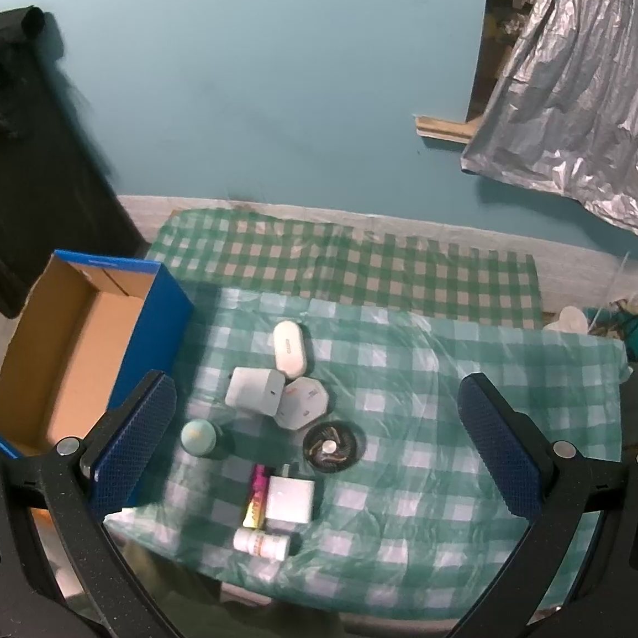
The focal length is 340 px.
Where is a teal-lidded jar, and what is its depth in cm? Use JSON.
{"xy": [199, 436], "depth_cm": 31.1}
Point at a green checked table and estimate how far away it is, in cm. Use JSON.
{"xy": [441, 420], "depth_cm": 35.9}
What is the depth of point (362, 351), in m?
0.42
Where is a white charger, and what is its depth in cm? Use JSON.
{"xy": [256, 390], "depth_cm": 35.3}
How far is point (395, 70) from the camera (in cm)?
55.2
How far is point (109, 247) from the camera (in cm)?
110.0
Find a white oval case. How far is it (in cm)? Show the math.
Location: (290, 346)
Edge pixels: (286, 320), (294, 379)
Size in the image = √((294 - 286)² + (379 - 320)²) = 60 px
True size ≈ 7.4 cm
Distance = focal length × true size / size in the image = 340 × 7.4 / 60 = 41.9 cm
